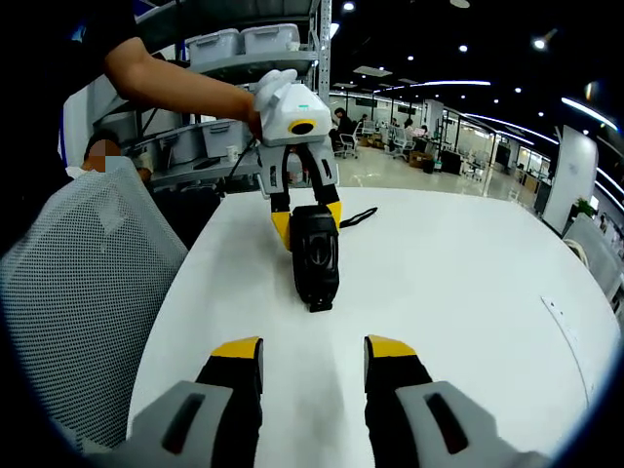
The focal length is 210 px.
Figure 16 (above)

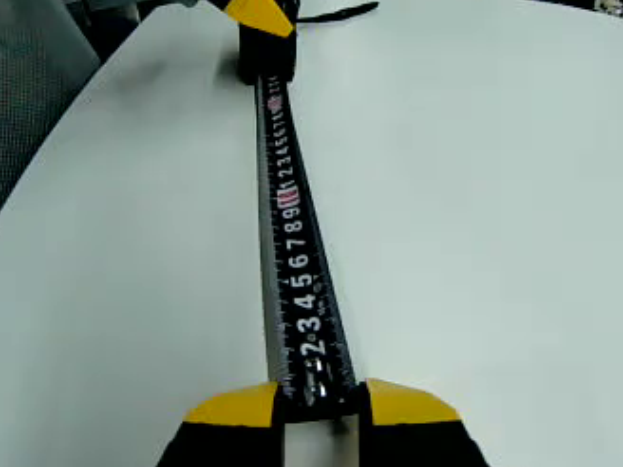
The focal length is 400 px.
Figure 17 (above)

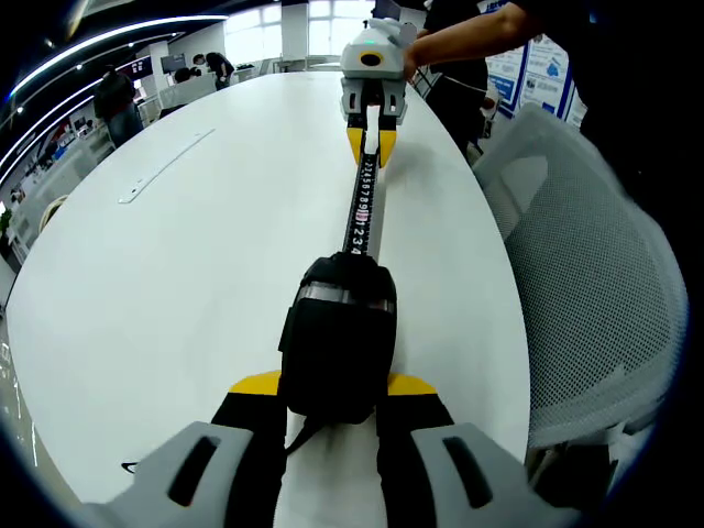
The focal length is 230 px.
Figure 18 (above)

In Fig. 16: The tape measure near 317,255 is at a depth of 0.19 metres.
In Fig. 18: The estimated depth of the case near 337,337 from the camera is 0.09 metres.
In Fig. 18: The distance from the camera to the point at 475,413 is 0.13 metres.
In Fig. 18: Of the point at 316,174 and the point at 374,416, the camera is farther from the point at 316,174.
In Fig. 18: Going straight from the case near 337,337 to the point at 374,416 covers 0.09 metres.
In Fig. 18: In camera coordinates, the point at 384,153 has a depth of 0.25 metres.
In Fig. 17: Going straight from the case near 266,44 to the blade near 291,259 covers 0.19 metres.
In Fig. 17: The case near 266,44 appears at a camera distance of 0.27 metres.
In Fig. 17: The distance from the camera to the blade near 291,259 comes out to 0.16 metres.
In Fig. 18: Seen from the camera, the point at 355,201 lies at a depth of 0.23 metres.
